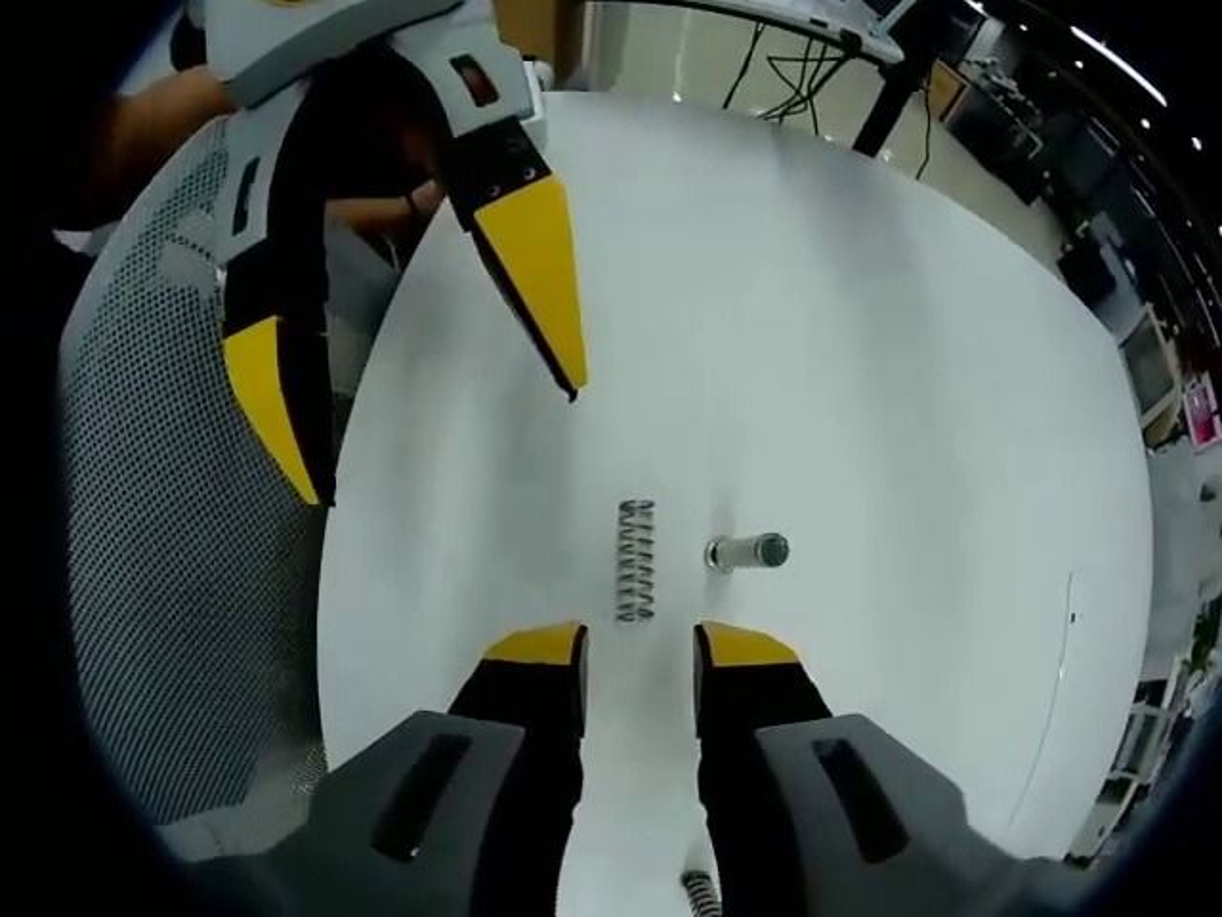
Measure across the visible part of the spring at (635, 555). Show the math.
Actual span ≈ 5.2 cm
Edges: (635, 501), (635, 621)
Apparent span = 621 - 501 = 120 px
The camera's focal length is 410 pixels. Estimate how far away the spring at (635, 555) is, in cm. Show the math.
Depth = focal length * actual span / apparent span = 410 * 5.2 / 120 = 17.8 cm
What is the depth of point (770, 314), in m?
0.212
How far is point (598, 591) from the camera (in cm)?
16.5
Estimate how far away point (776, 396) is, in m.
0.197
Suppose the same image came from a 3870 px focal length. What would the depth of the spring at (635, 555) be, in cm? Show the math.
Depth = focal length * actual span / apparent span = 3870 * 5.2 / 120 = 167.7 cm
